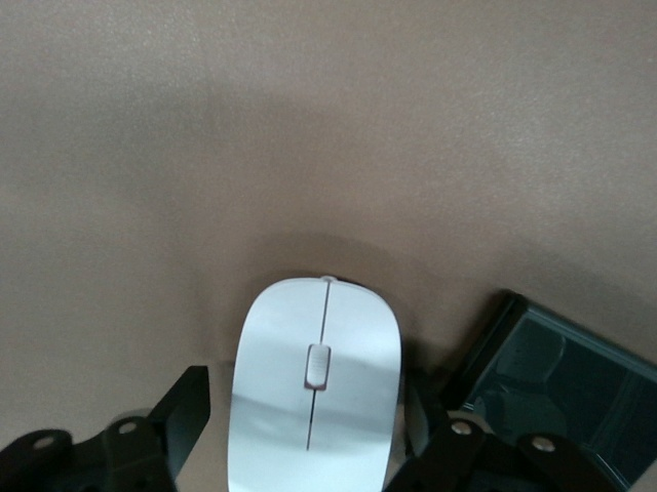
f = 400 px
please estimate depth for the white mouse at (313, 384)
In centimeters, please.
12.7 centimeters
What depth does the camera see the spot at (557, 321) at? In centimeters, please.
13.0 centimeters
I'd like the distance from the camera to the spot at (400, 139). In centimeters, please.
13.1 centimeters
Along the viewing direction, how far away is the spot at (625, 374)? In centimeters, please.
13.2 centimeters
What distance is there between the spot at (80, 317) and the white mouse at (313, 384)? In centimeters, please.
9.7 centimeters
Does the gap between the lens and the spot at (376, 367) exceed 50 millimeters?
yes
